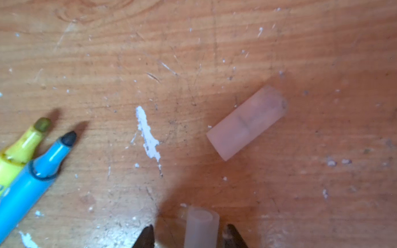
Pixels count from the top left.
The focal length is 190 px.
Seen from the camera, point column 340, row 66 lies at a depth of 9.5cm.
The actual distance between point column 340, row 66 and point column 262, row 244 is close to 9.0cm.
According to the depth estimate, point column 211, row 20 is 9.8cm from the camera.
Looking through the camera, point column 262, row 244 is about 9.7cm away.
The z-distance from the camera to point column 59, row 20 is 10.3cm.
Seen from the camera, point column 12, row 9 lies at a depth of 10.5cm.
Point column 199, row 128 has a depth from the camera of 9.9cm.
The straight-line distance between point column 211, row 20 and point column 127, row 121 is 6.6cm.
